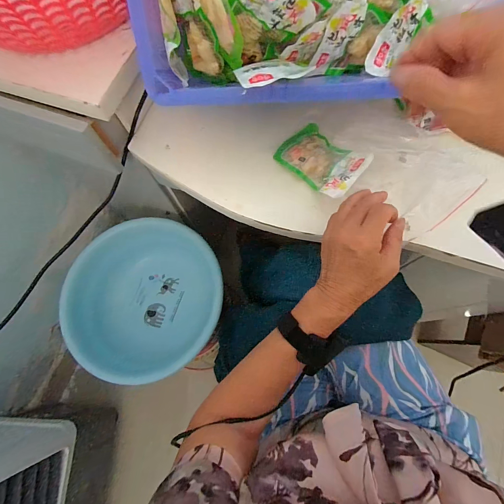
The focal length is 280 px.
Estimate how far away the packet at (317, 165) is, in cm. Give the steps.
Edges: (285, 140), (356, 180)
Actual span ~ 11.7 cm
Span in pixels = sqrt((356 - 285)**2 + (180 - 140)**2) = 81 px
Depth = focal length * actual span / span in pixels = 280 * 11.7 / 81 = 40.4 cm
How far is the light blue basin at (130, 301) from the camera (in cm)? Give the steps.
Edges: (140, 218), (140, 385)
Actual span ~ 42.2 cm
Span in pixels = 385 - 218 = 167 px
Depth = focal length * actual span / span in pixels = 280 * 42.2 / 167 = 70.8 cm
